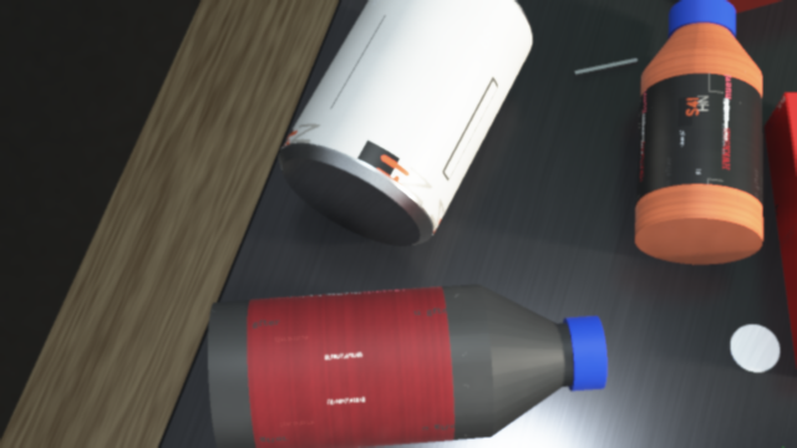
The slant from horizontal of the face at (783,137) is 90°.
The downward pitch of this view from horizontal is 68°.
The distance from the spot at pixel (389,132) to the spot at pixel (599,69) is 0.140 metres.
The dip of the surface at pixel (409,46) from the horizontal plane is 4°.
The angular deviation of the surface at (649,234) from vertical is 0°.
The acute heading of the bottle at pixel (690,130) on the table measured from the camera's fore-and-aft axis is 6°.
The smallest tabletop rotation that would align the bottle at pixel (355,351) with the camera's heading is 86°.
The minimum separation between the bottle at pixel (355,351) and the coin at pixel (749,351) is 0.065 metres.
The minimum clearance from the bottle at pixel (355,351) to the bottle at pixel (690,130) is 0.044 metres.
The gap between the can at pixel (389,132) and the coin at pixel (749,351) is 0.137 metres.
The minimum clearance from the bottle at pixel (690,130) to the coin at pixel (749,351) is 0.029 metres.
